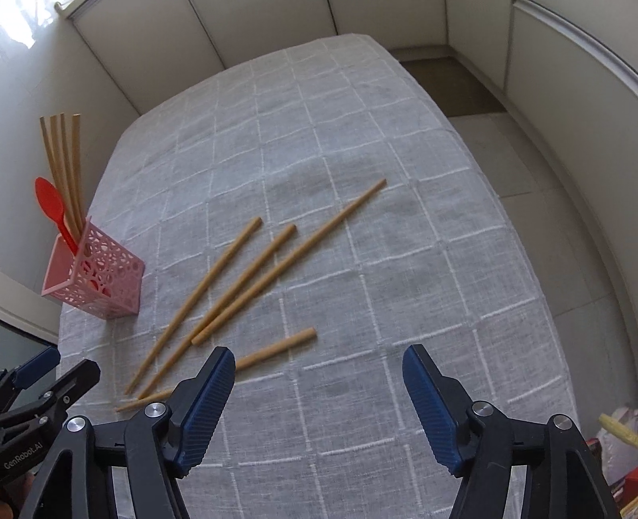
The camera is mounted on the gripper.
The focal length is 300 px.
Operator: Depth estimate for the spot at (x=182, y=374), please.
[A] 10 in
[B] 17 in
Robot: [A] 10 in
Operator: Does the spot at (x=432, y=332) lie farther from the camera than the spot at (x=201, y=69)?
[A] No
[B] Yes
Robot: [A] No
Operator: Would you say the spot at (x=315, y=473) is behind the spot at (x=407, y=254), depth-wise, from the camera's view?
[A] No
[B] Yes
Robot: [A] No
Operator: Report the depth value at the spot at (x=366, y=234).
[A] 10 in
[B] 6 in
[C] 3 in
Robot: [A] 10 in
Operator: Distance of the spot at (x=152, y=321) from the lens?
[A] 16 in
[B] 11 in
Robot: [B] 11 in
